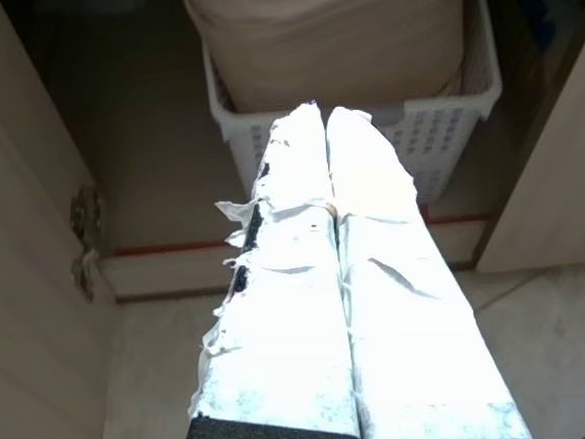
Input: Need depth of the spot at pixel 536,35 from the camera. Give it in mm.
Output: 629
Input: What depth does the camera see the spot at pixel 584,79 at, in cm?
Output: 45.5
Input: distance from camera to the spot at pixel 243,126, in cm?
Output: 56.8
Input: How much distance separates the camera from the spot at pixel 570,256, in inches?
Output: 28.7
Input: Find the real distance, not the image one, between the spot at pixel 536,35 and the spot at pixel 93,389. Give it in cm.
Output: 54.0
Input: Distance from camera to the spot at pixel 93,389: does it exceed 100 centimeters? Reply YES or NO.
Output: NO
